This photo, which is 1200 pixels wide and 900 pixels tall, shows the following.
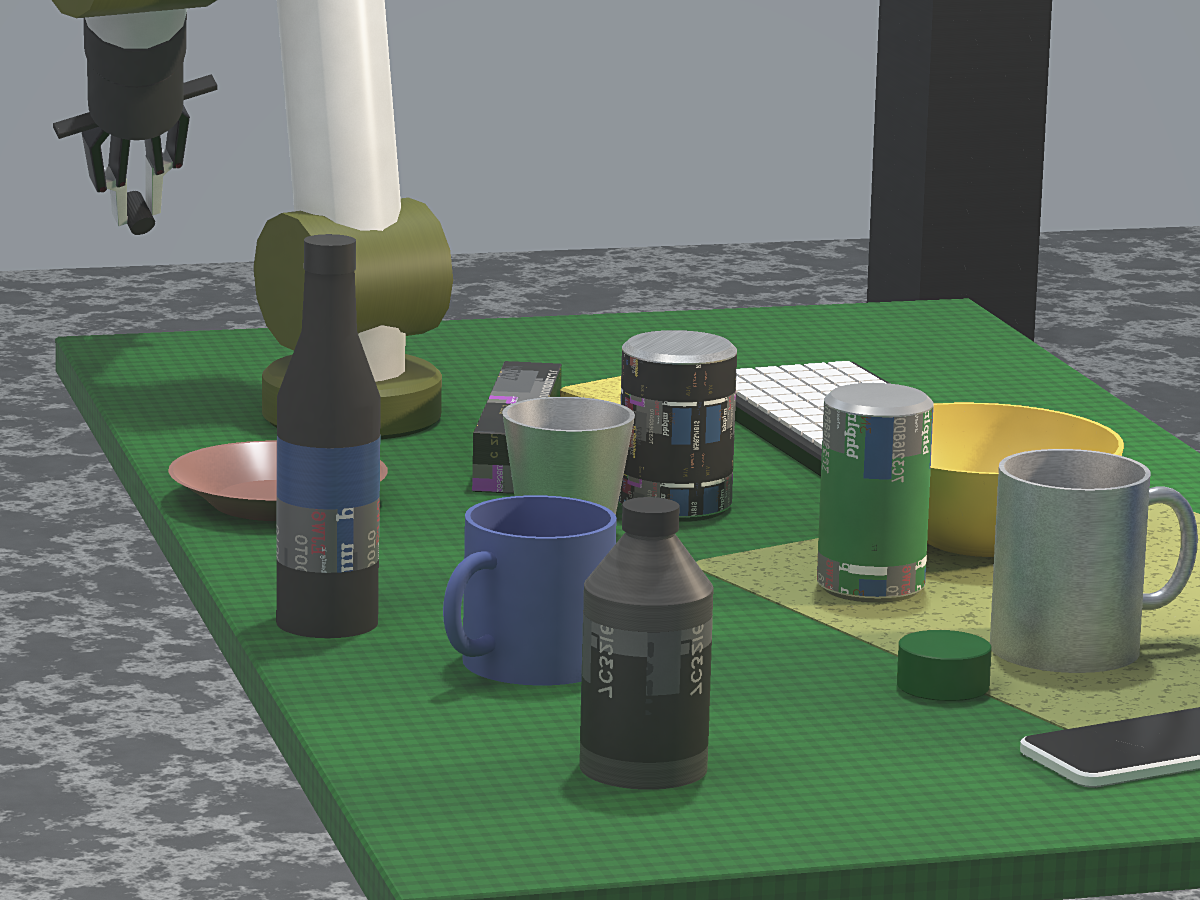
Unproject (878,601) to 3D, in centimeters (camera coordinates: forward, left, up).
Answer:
(255.5, -16.8, -9.1)

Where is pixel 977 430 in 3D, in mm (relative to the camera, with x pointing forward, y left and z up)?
(2751, -245, 13)

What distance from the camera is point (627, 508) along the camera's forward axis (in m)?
2.222

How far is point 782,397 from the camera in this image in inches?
116.39

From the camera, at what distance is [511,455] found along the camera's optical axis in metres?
2.658

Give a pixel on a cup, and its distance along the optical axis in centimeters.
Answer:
(568, 447), 263.0 centimeters

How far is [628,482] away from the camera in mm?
2722

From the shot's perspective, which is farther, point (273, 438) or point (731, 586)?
point (273, 438)

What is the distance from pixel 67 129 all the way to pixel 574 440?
58.5 cm

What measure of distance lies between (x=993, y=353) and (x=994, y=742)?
87.6cm

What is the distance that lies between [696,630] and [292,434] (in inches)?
13.11

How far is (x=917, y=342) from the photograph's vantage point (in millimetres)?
3189

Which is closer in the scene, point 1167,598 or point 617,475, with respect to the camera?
point 1167,598

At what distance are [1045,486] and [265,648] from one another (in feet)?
1.503

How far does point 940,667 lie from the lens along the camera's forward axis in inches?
93.60

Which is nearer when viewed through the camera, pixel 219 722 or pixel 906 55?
pixel 219 722

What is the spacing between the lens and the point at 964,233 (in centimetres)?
573.5

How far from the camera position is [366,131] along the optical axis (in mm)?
2869
